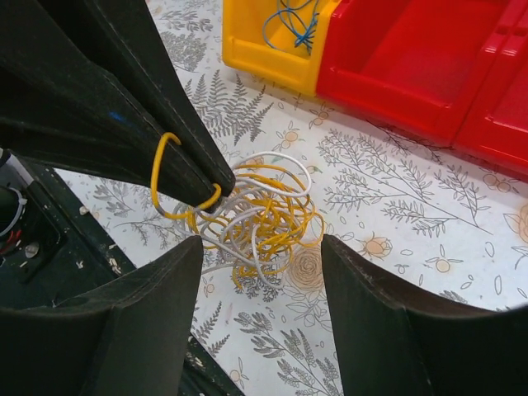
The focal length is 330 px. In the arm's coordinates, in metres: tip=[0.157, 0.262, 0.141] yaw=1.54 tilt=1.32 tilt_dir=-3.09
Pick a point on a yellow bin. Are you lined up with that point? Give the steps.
Yellow bin: pixel (294, 69)
Spot straight below the gripper: (316, 288)
Gap right in the picture: about 0.002 m
Gap up in the picture: about 0.189 m
Picture right, in the arm's axes = (cos(yaw), sin(yaw)) = (cos(1.54), sin(1.54)) = (0.031, 1.000)
Picture up, in the arm's axes = (-sin(yaw), cos(yaw)) = (-1.000, 0.031)
Move = gap right * picture right + gap up * picture up = 0.002 * (0.031, 1.000) + 0.189 * (-1.000, 0.031) = (-0.189, 0.008) m
Target = tip + move = (0.157, 0.262) + (-0.189, 0.008) = (-0.032, 0.270) m
Distance to move = sqrt((-0.189)^2 + 0.008^2) = 0.189 m
Lined up (within 0.02 m)? 0.189 >= 0.02, so no
